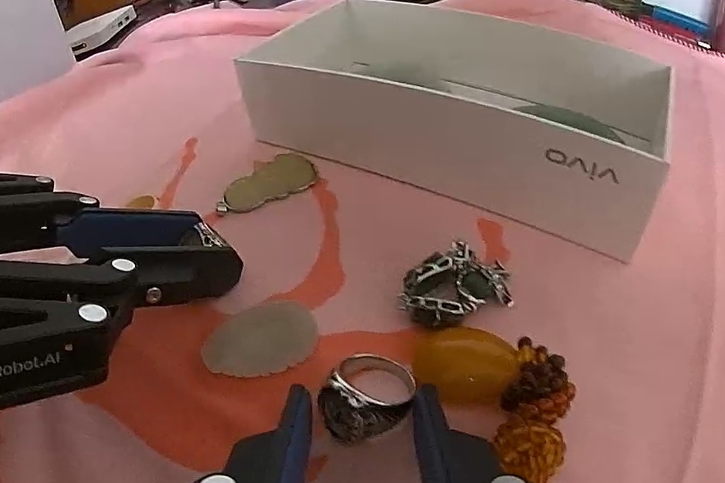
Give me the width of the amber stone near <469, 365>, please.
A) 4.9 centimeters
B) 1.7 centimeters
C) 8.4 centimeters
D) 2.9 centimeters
D
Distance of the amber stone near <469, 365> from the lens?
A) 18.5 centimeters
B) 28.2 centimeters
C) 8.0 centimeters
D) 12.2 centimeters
D
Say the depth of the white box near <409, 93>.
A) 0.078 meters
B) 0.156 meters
B
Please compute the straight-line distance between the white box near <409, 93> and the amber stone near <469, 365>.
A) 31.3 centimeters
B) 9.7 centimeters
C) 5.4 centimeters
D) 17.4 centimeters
B
